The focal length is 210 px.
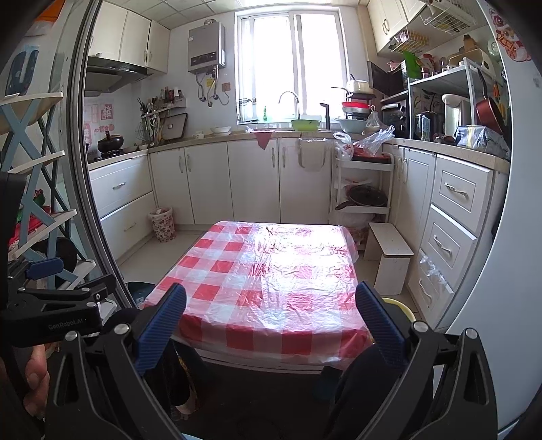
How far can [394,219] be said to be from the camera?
1137 millimetres

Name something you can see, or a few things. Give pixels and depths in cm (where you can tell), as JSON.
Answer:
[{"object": "white stool", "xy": [389, 257], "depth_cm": 86.9}, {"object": "water heater", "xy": [206, 47]}]

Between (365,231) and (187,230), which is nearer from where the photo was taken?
(365,231)

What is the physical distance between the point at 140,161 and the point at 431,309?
6.977ft

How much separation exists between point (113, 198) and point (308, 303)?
147.1 cm

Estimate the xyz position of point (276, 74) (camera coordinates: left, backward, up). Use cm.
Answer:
(-5.2, -166.4, 150.9)

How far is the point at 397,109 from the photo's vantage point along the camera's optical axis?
3.817 ft

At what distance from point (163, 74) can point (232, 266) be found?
236.1 cm

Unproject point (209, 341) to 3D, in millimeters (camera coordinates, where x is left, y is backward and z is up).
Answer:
(128, -374, -238)

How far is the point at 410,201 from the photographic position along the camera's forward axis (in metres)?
0.92

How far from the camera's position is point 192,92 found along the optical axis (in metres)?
1.71

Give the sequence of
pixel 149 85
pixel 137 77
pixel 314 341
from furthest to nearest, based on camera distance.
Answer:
pixel 149 85 → pixel 137 77 → pixel 314 341

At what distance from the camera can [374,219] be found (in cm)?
127.2

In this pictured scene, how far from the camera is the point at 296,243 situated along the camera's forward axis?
0.68 meters

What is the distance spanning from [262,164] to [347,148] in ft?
1.98

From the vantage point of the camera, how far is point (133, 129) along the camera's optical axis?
1.77 m

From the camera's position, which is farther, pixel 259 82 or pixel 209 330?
pixel 259 82

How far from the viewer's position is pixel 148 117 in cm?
171.2
